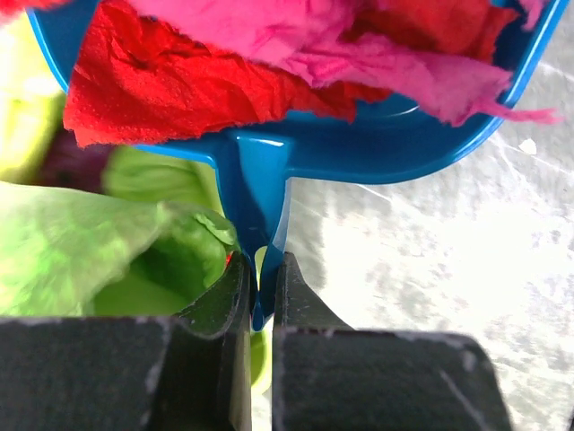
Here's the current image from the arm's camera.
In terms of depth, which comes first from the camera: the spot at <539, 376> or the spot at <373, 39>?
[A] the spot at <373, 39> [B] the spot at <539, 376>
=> A
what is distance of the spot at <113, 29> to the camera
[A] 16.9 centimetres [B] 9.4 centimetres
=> B
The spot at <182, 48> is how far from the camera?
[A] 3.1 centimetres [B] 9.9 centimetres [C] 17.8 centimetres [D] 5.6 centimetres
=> B
